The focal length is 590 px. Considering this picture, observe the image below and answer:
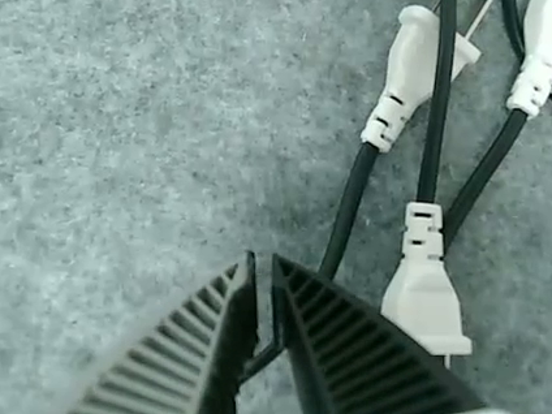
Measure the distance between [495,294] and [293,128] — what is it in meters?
0.063

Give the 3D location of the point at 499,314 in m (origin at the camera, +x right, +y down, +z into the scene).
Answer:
(0.054, 0.026, 0.142)

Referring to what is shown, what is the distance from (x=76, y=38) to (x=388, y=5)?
3.01 inches

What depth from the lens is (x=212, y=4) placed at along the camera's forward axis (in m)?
0.143

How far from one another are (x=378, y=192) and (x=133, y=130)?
0.060 meters

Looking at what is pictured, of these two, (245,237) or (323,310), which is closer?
(323,310)

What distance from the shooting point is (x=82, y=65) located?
0.467ft

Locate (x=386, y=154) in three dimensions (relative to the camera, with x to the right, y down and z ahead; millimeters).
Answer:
(27, -13, 141)

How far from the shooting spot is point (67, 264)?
0.457 feet

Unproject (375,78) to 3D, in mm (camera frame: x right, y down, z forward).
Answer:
(24, -31, 142)

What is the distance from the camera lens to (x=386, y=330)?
9.5 cm

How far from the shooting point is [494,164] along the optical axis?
0.137 metres

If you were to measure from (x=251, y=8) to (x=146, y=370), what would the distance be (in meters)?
0.091

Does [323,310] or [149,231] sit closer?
[323,310]

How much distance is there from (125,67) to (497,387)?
11.7 cm

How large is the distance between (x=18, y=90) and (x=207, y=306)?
0.251 feet

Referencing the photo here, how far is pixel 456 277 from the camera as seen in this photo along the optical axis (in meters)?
0.142

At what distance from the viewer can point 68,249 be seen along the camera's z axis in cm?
13.9

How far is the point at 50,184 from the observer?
0.140 meters

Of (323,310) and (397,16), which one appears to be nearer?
(323,310)

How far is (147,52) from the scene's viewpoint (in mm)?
143
